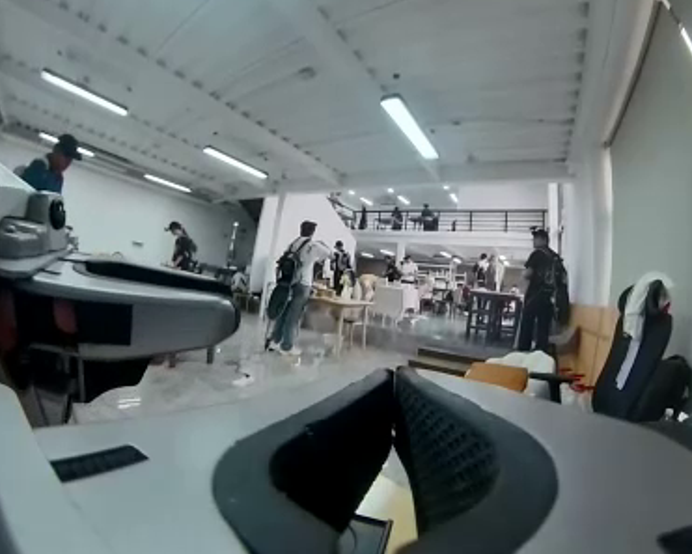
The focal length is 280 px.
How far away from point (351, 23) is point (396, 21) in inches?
16.79

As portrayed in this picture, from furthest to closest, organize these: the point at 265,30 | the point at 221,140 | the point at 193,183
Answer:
the point at 193,183
the point at 221,140
the point at 265,30

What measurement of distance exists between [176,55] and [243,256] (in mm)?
4501

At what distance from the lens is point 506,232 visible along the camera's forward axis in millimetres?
4410

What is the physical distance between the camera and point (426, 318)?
5322 mm

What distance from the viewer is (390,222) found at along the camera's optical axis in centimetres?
520.2

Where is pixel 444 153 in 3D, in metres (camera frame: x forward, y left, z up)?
(4.127, -1.608, 2.014)

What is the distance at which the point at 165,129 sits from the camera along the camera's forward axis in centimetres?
466.6

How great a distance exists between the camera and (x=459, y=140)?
363.0cm

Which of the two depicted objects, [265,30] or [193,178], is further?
[193,178]

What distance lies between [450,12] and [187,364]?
14.669ft

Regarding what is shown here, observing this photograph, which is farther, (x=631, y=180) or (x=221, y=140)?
(x=221, y=140)

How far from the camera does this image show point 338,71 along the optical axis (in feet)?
8.258

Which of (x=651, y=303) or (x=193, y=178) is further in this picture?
(x=193, y=178)

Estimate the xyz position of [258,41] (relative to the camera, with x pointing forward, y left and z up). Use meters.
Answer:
(2.315, 1.027, 2.390)

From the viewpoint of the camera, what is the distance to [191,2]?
1.814 m

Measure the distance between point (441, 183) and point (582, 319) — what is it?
9.975ft

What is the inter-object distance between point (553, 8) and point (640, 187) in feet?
5.518

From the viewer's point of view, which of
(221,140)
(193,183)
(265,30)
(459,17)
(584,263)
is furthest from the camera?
(193,183)

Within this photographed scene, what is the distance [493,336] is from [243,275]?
532.4cm

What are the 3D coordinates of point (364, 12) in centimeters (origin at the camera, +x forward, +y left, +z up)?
(179.0, -7.5, 227.4)

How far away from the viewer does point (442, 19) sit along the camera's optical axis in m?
1.685

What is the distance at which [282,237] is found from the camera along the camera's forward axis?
5655mm
